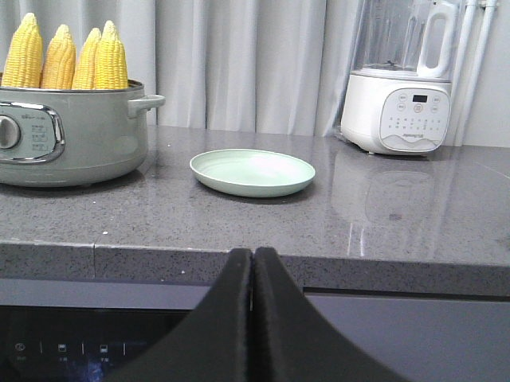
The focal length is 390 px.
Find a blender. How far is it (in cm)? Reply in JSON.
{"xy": [397, 105], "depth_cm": 80.5}
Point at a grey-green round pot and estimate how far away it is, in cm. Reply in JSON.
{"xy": [64, 137], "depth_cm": 49.1}
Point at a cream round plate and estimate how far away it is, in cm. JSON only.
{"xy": [236, 171], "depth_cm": 65.9}
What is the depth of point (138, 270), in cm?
41.7
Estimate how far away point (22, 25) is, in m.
0.597
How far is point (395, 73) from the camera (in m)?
0.824
